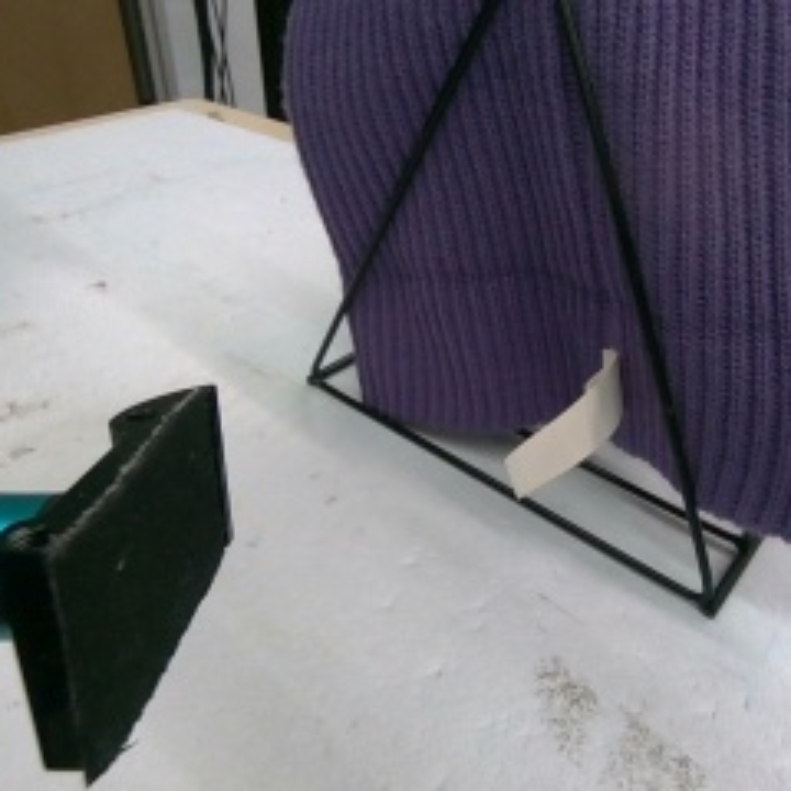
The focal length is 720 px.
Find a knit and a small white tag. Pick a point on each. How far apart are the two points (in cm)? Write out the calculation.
Knit: at (733, 77), depth ≈ 17.8 cm
Small white tag: at (581, 430), depth ≈ 21.4 cm
Offset across the image ≈ 9.5 cm
Depth offset = 21.4 - 17.8 = 3.6 cm
Straight-line distance = √(offset across the image² + depth offset²) = √(9.5² + 3.6²) = 10.2 cm
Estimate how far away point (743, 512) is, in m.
0.203
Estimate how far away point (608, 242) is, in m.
0.203
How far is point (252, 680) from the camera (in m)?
0.203
